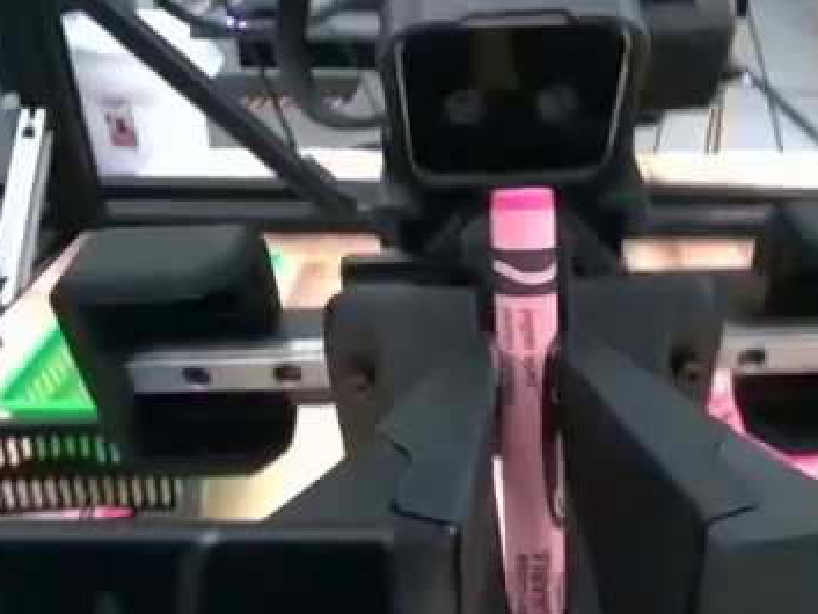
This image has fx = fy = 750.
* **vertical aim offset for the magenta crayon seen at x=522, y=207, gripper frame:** 2.4 centimeters up
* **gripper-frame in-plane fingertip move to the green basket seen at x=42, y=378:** 23.2 centimeters to the left / 15.4 centimeters down
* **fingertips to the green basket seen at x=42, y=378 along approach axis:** 24.5 centimeters
